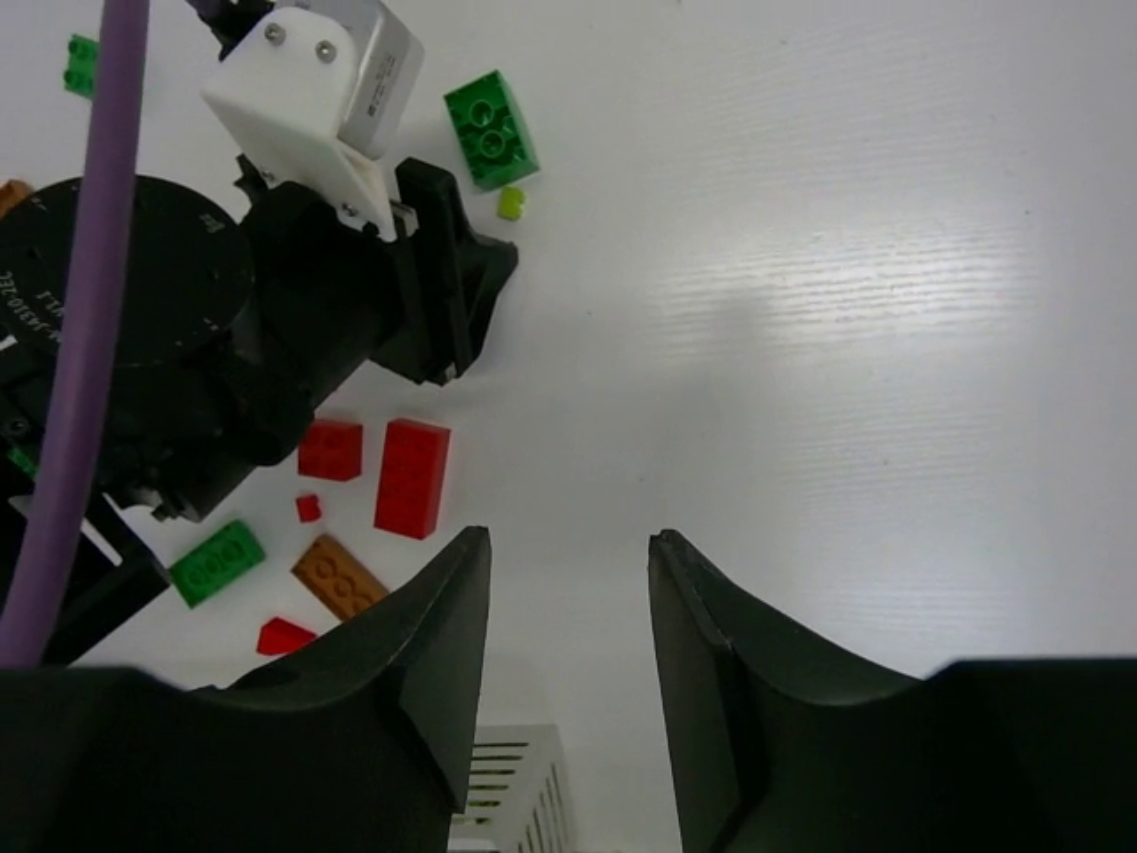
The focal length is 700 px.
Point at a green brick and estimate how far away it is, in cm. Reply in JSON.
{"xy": [487, 119], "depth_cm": 35.0}
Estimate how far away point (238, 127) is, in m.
0.222
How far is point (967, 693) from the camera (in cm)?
3.6
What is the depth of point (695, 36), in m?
0.342
